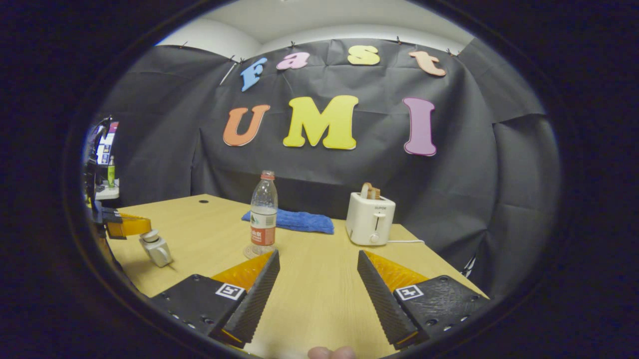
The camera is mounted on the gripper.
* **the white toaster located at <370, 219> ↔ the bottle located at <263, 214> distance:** 31.3 centimetres
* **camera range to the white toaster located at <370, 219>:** 47.6 centimetres
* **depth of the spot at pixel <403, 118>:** 61.7 centimetres
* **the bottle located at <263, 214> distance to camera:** 32.6 centimetres
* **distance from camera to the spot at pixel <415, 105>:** 57.8 centimetres
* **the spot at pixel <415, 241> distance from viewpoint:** 51.5 centimetres
